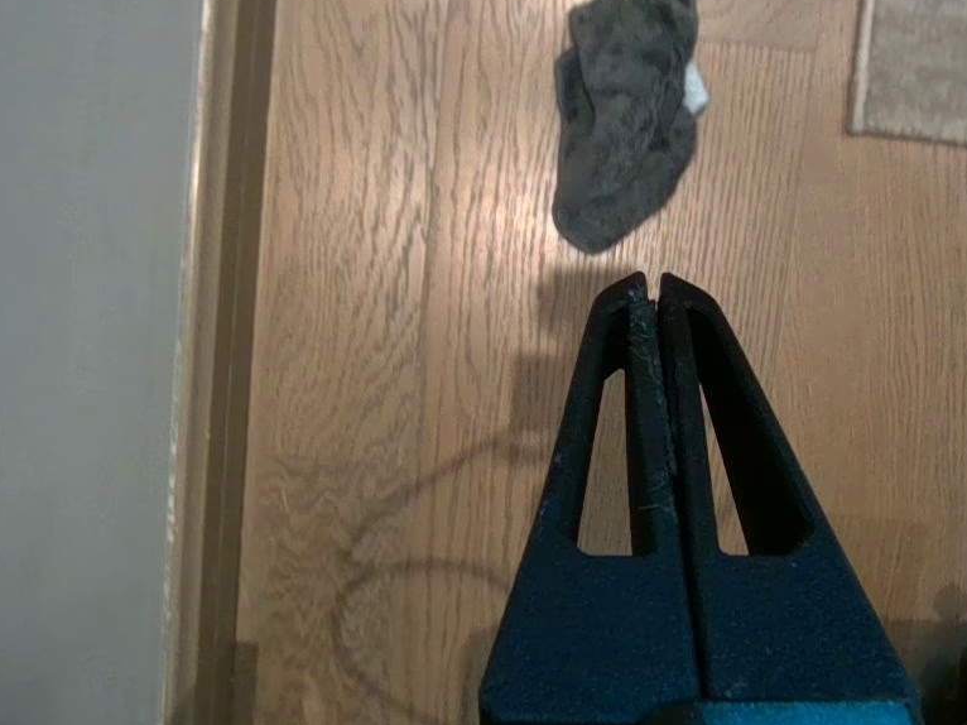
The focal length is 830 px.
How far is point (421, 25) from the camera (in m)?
0.56
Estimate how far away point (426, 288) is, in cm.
58.0
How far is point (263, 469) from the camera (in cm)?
59.0
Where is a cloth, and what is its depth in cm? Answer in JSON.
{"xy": [624, 109], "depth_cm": 50.6}
